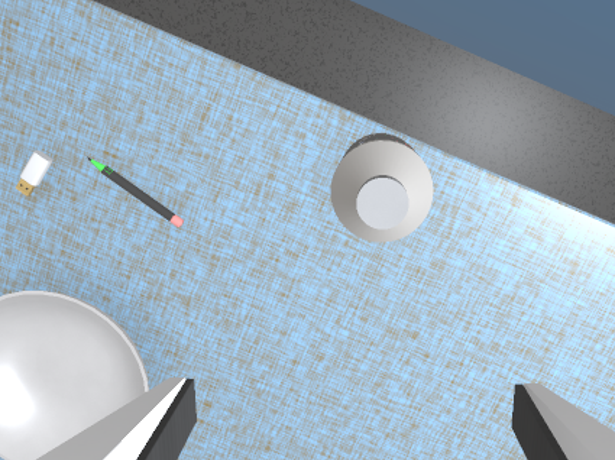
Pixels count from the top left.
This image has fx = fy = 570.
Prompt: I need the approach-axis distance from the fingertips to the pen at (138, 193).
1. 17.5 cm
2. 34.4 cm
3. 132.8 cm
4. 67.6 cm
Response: 2

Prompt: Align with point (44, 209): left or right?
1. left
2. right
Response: 1

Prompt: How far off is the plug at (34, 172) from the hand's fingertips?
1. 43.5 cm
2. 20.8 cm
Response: 1

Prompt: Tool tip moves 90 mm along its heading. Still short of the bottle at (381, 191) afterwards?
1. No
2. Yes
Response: 2

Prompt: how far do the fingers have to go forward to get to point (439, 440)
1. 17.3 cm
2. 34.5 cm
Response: 2

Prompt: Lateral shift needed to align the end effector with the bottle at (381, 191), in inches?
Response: Right by 0.6 in.

